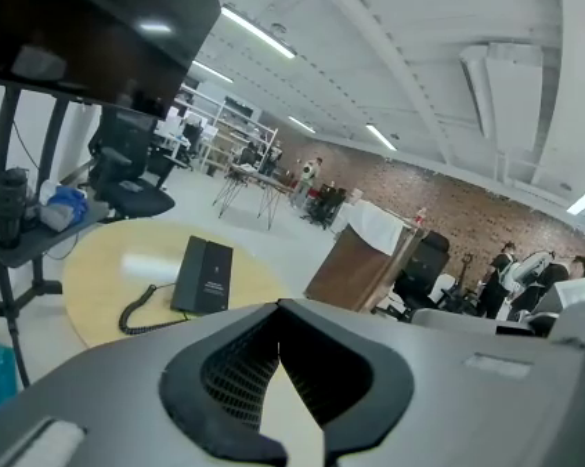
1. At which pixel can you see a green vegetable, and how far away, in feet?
This photo doesn't show any green vegetable.
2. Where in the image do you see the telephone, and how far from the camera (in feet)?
(x=202, y=277), 1.4 ft
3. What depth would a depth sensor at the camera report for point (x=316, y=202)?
15.4 ft
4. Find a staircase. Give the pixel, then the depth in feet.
I can't see the staircase here.
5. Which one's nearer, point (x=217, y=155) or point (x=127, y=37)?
point (x=127, y=37)
